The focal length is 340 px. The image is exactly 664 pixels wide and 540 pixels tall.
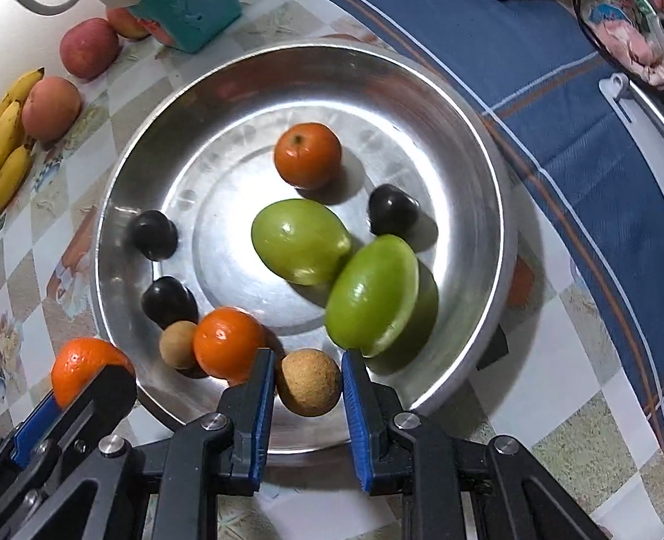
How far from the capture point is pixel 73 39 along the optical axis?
214 millimetres

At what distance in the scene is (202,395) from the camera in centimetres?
16.1

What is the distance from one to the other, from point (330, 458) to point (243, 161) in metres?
0.17

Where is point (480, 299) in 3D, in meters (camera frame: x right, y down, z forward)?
(0.064, 0.012, 0.133)

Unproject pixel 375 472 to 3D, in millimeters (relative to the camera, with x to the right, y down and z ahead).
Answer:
(11, 47, 67)

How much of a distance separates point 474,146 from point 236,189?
138 millimetres

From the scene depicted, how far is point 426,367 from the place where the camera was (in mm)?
138

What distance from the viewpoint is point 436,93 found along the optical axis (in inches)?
5.92

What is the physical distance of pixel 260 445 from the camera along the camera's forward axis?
0.241 feet

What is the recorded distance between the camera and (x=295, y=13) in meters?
0.22

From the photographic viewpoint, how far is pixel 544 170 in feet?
0.53

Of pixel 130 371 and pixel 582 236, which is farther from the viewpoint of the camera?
pixel 582 236

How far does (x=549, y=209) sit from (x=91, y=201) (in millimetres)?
324

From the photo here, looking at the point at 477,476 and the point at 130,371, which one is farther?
the point at 130,371

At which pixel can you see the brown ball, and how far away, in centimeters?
[309, 381], 10.9 centimeters

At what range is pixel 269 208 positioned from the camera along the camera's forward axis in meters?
0.15

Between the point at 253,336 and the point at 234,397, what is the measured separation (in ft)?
0.19

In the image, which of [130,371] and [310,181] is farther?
[310,181]
